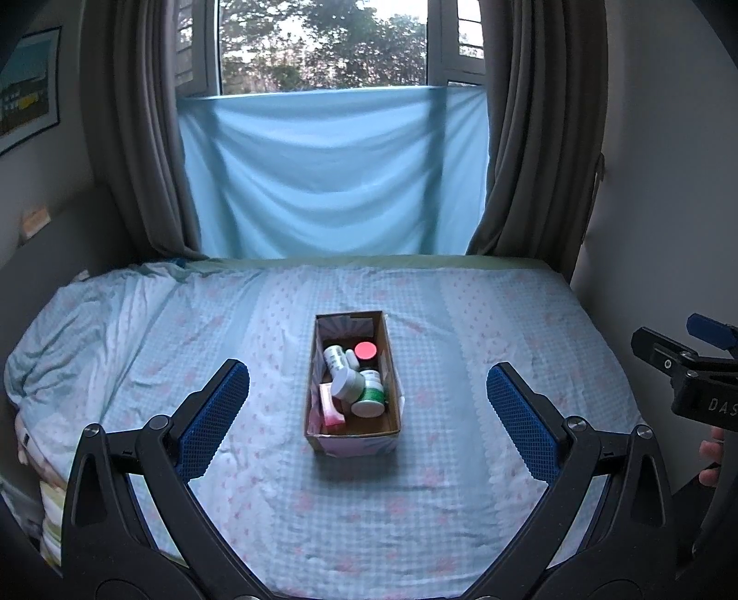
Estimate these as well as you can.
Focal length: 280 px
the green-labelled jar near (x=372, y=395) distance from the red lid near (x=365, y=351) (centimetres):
15
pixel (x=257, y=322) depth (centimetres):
84
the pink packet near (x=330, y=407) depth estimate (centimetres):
57
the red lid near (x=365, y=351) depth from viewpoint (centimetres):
71
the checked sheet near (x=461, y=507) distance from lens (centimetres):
42
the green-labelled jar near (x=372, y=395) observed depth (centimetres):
58
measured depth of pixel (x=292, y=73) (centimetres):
85
